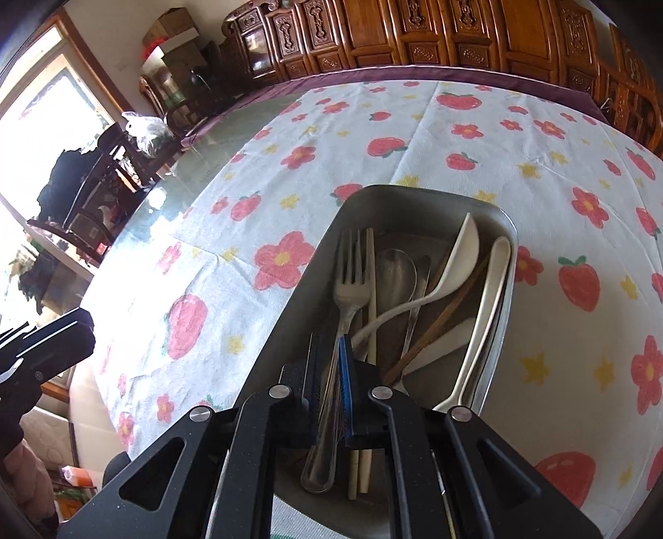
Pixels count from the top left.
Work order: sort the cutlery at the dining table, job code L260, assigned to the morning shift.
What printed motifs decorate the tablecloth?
It is printed with strawberries, flowers and small yellow stars.

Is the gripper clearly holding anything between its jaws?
No clear grip is visible; its black jaws are over the utensils in the tray, and whether they touch any is hard to tell.

What's the depth of the metal tray at (315,265) in this frame? Answer in a sentence.
Its depth is about 16 cm.

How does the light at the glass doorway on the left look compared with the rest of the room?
The doorway is very bright and washed out, while the rest of the room is dimmer.

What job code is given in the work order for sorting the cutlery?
Job code L260

